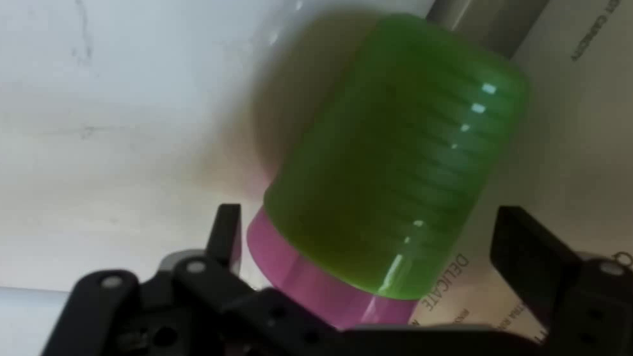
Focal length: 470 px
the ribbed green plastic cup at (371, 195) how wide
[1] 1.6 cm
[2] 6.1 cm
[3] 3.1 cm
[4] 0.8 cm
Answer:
2
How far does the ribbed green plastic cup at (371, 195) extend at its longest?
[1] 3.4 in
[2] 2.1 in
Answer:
1
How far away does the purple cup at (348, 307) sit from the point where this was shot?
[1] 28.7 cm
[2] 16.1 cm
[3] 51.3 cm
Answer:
2
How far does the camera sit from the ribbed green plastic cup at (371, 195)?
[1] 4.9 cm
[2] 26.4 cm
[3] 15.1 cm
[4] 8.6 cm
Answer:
3
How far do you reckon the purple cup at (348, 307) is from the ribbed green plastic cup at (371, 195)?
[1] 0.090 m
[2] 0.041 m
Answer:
2
